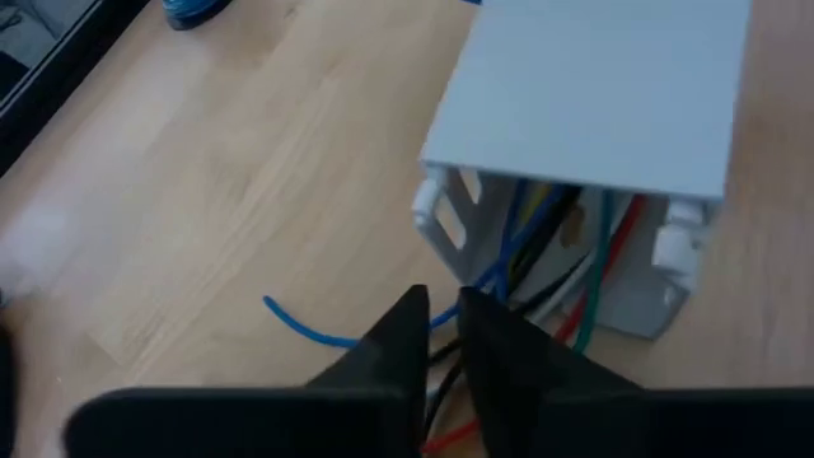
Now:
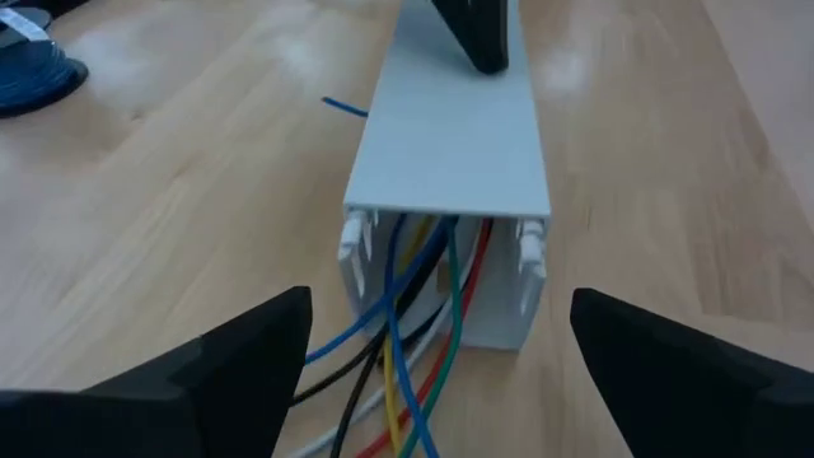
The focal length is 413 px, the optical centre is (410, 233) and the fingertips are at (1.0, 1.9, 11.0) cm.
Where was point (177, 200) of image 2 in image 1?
[327, 101]
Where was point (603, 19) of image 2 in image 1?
out of view
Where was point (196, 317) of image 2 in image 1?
[342, 227]
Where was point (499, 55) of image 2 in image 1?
out of view
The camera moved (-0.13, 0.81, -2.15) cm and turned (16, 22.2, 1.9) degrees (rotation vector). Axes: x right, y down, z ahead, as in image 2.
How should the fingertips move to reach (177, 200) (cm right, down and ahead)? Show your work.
Match in image 1: (327, 101)
Lens distortion: small
Without the rotation = (327, 101) rotated by (-16, -22.2, -1.9) degrees = (142, 216)
Disparity in x = 142 - 177 = -35 px
Pixels from centre = 142 - 410 = -268 px
Depth = (focal length * move right - pixels from centre * move ahead) / disparity = (413 * (-0.13) - (-268) * (-2.15)) / (-35) = (-53.69 - 576.2) / (-35) = -629.89 / (-35) = 18.0 cm
Right of the camera = (x - centre x) * depth / focal length = (177 - 410) * 18.0 / 413 = -10.2 cm
Down from the camera = (y - centre y) * depth / focal length = (200 - 233) * 18.0 / 413 = -1.4 cm
From the fingertips = (right, down, depth) - fingertips = (-10.2, -1.4, 18.0) - (1.0, 1.9, 11.0) = (-11.2, -3.3, 7.0) cm
Would closing now pinch that exact spot? no
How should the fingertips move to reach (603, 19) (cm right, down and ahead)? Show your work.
Match in image 1: out of view, so can't triangulate
Depth by eye ~ 27.0 cm
Right of the camera ~ 12.8 cm
Down from the camera ~ -14.1 cm
From the fingertips = (right, down, depth) - fingertips = (12.8, -14.1, 27.0) - (1.0, 1.9, 11.0) = (11.8, -16.0, 16.0) cm
Would closing now pinch that exact spot? no
